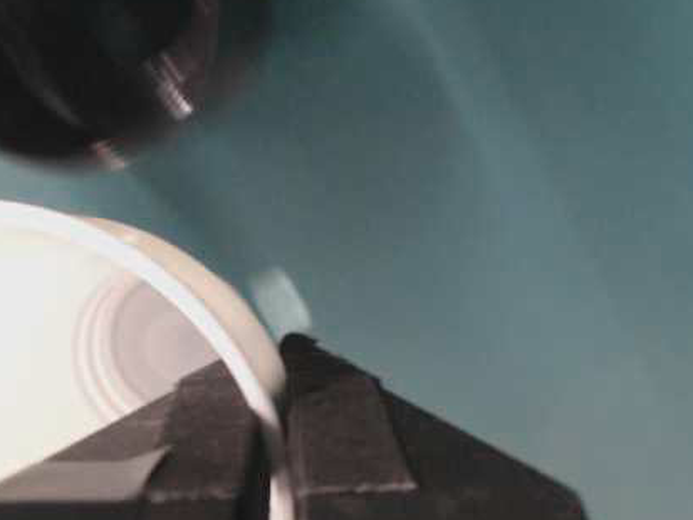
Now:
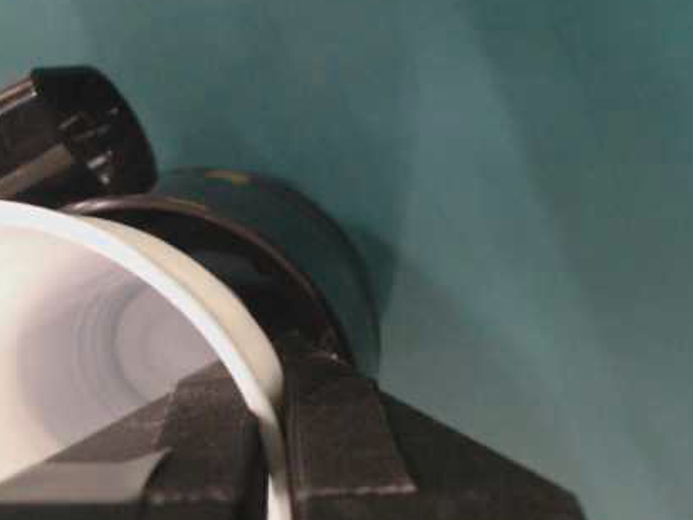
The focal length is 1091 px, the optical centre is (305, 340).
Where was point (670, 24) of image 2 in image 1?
out of view
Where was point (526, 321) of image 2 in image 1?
out of view
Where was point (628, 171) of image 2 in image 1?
out of view
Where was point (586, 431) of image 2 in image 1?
[464, 81]
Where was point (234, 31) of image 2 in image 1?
out of view
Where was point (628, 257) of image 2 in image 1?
out of view
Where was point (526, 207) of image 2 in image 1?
out of view
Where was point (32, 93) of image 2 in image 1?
out of view
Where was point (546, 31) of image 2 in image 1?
out of view
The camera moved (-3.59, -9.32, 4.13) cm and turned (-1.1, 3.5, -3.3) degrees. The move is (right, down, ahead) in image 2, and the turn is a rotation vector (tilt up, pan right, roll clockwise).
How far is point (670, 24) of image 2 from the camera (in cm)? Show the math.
Match in image 1: out of view, so can't triangulate
Estimated depth: about 22.6 cm
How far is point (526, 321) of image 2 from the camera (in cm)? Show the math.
Match in image 1: out of view, so can't triangulate
Estimated depth: about 24.5 cm
